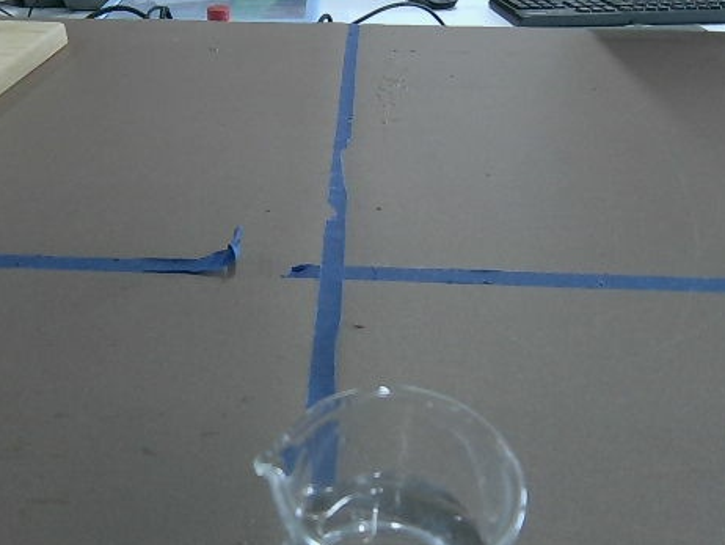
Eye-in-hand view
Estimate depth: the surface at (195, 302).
Somewhere near 29.2cm.
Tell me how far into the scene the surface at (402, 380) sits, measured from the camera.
Looks like 25.8cm.
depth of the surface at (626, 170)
That's 41.1cm.
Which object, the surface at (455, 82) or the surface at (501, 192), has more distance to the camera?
It's the surface at (455, 82).
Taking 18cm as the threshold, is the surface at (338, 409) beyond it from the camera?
yes
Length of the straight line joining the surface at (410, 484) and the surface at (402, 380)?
They're about 4.5cm apart.
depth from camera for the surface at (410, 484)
The depth is 22.1cm.
